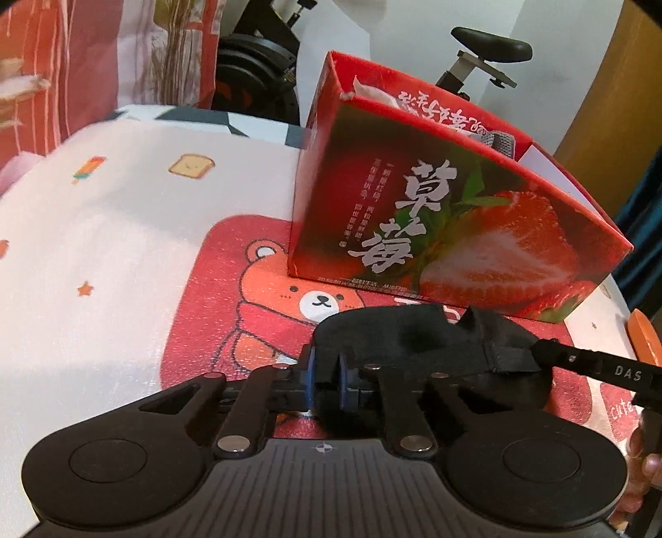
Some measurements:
<question>in the picture how much farther away the exercise bike at [488, 54] is than the red bear mat at [232, 265]
Give it in cm. Tell me briefly.</question>
<answer>Looks like 38.6 centimetres.</answer>
<question>in the picture how much farther away the black soft cloth at [413, 335] is than the point at [434, 463]
Give it in cm. Tell me briefly.</question>
<answer>Looks like 13.1 centimetres.</answer>
<question>Is the white printed sheet at [103, 231] out past 8 centimetres from the camera? Return a boolean.</question>
<answer>true</answer>
